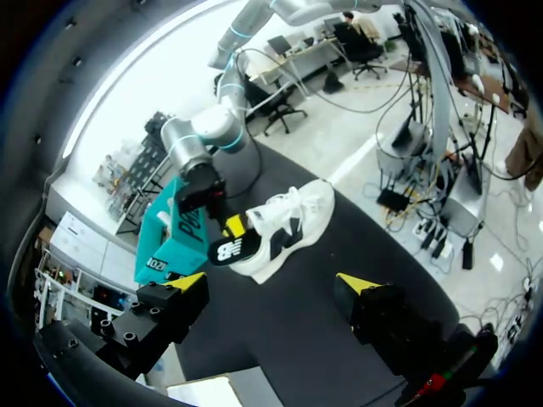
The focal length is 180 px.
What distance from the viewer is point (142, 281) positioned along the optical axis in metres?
0.472

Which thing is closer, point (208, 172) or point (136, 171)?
point (208, 172)

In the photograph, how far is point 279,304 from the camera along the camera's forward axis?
13.68 inches

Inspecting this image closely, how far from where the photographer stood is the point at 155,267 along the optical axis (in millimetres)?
463

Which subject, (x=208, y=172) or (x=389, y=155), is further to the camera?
(x=389, y=155)

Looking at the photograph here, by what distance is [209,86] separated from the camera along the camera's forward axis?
95.25 inches

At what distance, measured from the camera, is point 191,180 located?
1.198 feet

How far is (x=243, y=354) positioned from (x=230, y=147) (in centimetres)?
54.0

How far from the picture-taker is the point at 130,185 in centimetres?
233.8

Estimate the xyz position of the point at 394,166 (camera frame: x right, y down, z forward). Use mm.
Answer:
(725, -245, 860)

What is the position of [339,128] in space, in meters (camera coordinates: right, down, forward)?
(0.745, -0.878, 1.741)

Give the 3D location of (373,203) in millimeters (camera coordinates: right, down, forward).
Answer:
(642, -26, 1007)

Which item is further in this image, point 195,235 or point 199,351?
point 195,235

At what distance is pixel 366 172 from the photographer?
127.8 cm

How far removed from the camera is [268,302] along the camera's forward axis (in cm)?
36.4

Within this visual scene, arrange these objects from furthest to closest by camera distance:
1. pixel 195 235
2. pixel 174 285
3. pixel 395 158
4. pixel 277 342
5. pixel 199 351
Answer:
1. pixel 395 158
2. pixel 195 235
3. pixel 199 351
4. pixel 277 342
5. pixel 174 285

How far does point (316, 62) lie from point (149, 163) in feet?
12.686

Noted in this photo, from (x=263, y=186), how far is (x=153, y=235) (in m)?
0.591

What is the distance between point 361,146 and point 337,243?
1447 millimetres

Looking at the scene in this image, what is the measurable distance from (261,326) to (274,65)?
317.4 centimetres

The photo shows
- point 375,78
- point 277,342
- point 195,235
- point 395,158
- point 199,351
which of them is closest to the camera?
point 277,342

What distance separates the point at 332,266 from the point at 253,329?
0.228 m

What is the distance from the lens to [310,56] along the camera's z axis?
2.728 metres
